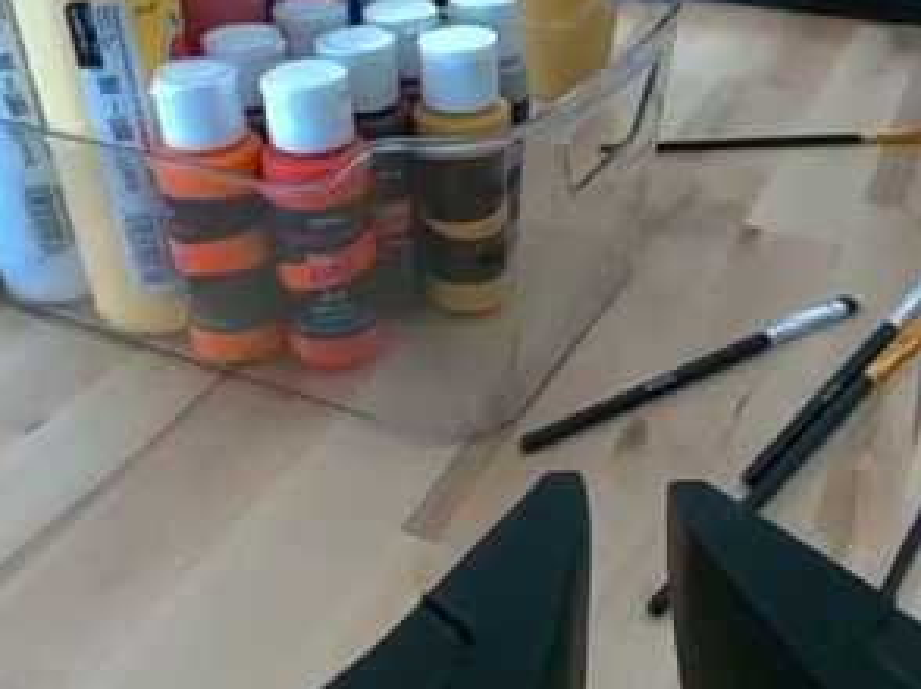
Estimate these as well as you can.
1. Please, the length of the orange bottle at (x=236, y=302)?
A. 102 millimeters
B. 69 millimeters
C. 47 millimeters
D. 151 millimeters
A. 102 millimeters
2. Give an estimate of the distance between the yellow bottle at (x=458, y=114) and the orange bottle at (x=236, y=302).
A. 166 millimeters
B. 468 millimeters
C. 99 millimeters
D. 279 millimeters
C. 99 millimeters
